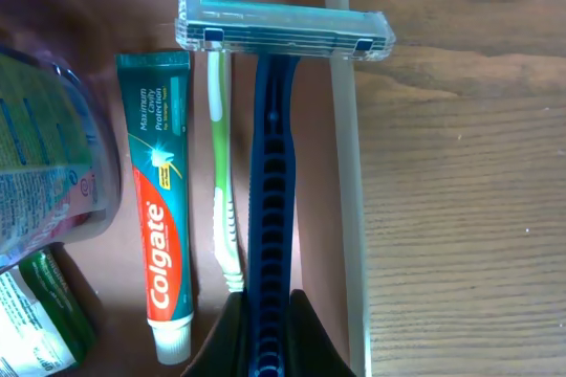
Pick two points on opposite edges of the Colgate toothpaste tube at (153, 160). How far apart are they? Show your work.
True size: about 13.9 cm
Endpoints: (152, 54), (156, 351)
Size in pixels = sqrt((156 - 152)^2 + (351 - 54)^2) = 297 px
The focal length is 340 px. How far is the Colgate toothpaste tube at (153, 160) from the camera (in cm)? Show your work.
Depth = focal length * true size / size in pixels = 340 * 13.9 / 297 = 15.9 cm
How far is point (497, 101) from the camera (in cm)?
17.4
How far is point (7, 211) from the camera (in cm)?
8.5
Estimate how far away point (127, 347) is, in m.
0.18
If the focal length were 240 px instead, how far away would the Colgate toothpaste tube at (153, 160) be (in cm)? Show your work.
Depth = focal length * true size / size in pixels = 240 * 13.9 / 297 = 11.2 cm
